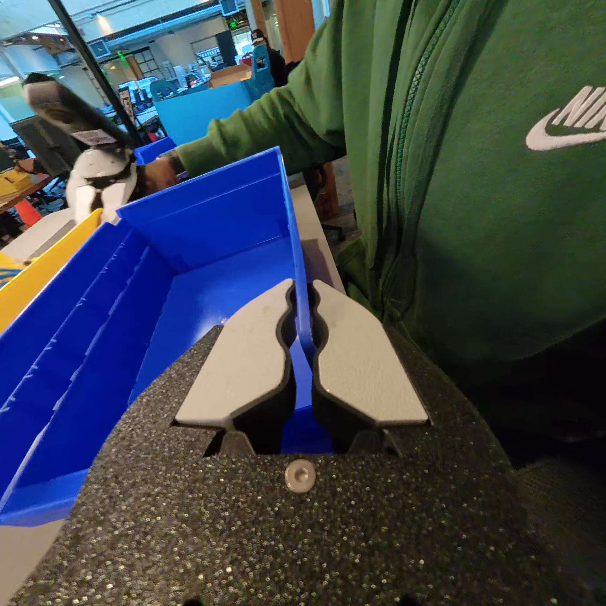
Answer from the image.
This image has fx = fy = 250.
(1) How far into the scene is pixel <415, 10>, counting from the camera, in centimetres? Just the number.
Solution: 15.8
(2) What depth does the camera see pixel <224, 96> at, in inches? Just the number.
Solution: 33.5
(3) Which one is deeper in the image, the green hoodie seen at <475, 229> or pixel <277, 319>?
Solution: green hoodie seen at <475, 229>
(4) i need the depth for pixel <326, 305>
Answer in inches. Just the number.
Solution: 4.1
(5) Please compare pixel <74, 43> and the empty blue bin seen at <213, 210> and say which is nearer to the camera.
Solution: empty blue bin seen at <213, 210>
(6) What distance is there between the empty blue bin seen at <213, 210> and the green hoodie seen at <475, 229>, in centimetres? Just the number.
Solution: 27.4
